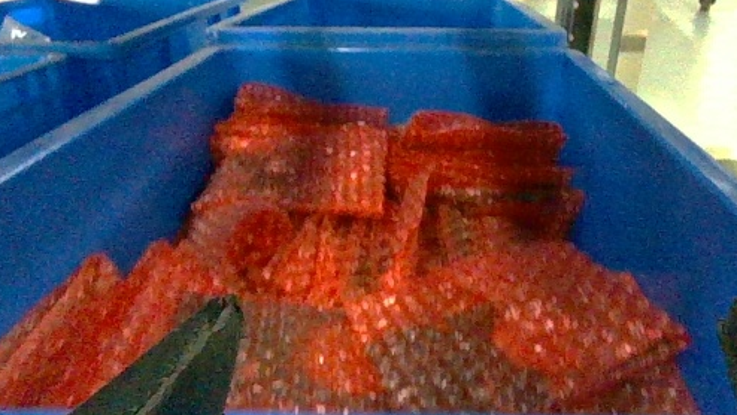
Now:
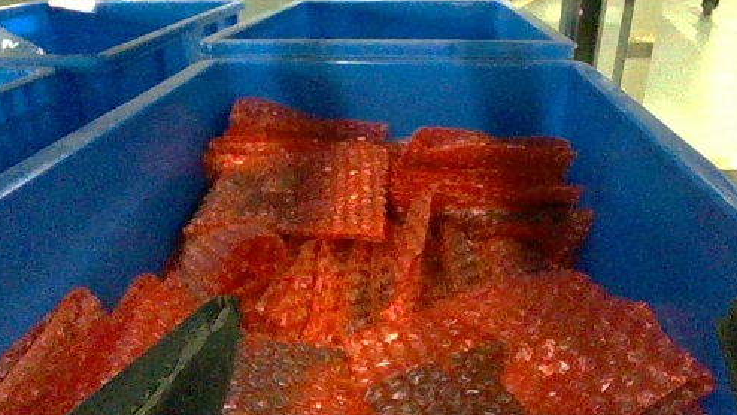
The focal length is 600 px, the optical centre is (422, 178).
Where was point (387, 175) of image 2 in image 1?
[386, 156]
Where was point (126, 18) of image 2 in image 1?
[130, 9]
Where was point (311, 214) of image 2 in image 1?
[313, 191]
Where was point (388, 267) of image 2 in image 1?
[387, 242]
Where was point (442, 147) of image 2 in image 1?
[439, 130]
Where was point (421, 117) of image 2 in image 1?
[419, 103]
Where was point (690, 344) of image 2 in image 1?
[670, 307]
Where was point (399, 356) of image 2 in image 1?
[396, 317]
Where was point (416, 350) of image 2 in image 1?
[413, 312]
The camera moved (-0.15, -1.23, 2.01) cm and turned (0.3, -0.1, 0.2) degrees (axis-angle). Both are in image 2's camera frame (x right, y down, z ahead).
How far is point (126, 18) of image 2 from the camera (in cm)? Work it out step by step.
Match in image 1: (130, 9)
Lens distortion: small
Without the rotation = (130, 9) rotated by (-0.3, 0.1, -0.2) degrees = (131, 14)
Parallax in x = 131 - 126 = 5 px, too small to triangulate
Estimated depth ≈ 98.4 cm
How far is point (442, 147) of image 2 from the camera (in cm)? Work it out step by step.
Match in image 1: (439, 130)
Lens distortion: small
Without the rotation = (439, 130) rotated by (-0.3, 0.1, -0.2) degrees = (440, 133)
Parallax in y = 133 - 147 = -14 px
Pixels from centre = 133 - 178 = -45 px
Depth = (focal length × move down - pixels from centre × move ahead) / parallax = (600 × (-1.23) - (-45) × 2.01) / (-14) = (-738 - (-90.45)) / (-14) = -647.55 / (-14) = 46.3 cm
